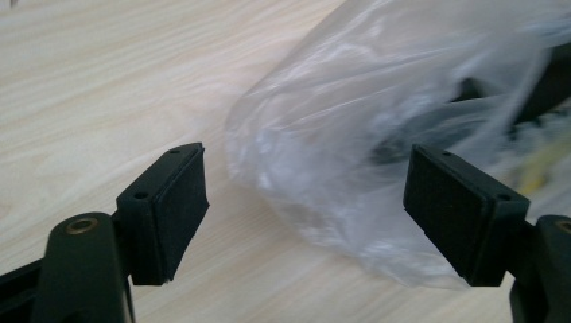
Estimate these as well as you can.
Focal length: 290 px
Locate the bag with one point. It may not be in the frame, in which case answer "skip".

(377, 148)

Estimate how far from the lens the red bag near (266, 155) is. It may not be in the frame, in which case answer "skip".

skip

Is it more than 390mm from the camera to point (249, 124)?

no

